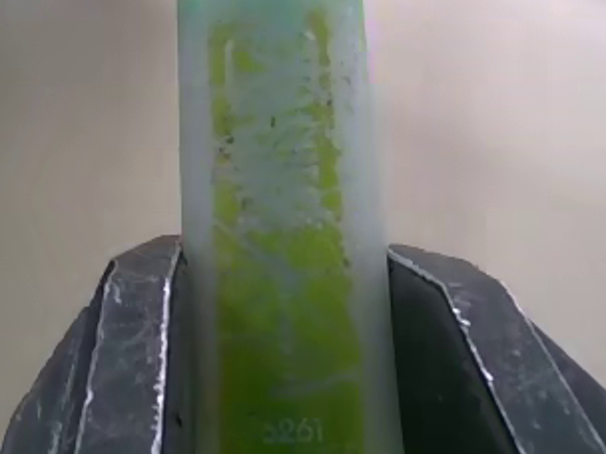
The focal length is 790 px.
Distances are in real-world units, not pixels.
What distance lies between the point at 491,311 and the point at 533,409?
11 millimetres

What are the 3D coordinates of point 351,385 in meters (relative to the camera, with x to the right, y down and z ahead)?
(0.005, 0.016, 0.083)

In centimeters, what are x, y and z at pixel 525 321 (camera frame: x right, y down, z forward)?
(2.0, 0.8, 7.4)

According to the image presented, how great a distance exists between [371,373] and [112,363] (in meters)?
0.029

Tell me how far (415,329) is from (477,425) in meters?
0.015

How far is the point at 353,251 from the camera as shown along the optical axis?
8.5 centimetres

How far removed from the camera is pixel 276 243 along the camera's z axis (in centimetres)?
8.5

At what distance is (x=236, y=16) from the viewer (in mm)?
90

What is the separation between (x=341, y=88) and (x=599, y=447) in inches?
1.76

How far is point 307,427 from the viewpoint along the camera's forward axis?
8.3 centimetres

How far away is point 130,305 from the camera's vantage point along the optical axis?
0.243 feet

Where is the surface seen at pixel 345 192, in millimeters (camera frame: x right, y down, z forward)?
(4, -4, 86)

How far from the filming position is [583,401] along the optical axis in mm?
67

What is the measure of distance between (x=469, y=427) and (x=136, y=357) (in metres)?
0.029

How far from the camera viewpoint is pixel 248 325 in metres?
0.084

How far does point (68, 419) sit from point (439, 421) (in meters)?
0.033

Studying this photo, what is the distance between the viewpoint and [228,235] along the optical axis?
0.086 m

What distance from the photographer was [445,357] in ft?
0.241
